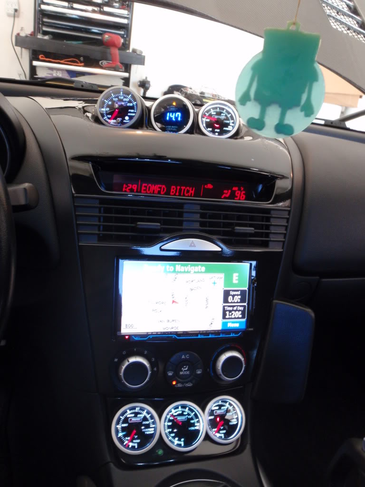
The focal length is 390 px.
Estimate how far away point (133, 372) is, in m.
0.438
